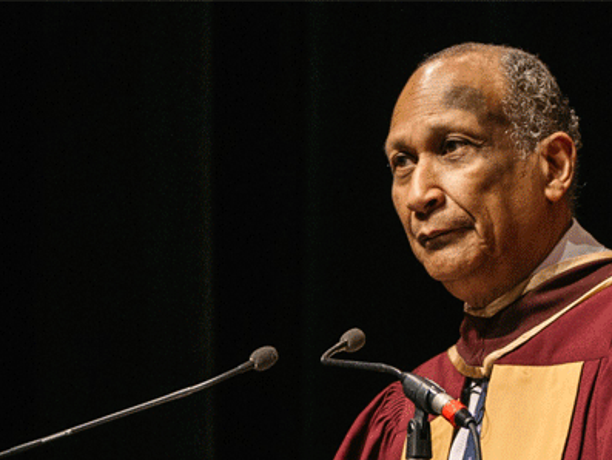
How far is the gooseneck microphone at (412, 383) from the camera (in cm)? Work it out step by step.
Edges: (323, 352), (475, 426)
Real span across the view ≈ 13.6 cm
Apparent span = sqrt((475 - 323)^2 + (426 - 352)^2) = 169 px
Focal length ≈ 8360 px
Distance from the camera = focal length * real span / apparent span = 8360 * 13.6 / 169 = 672.8 cm
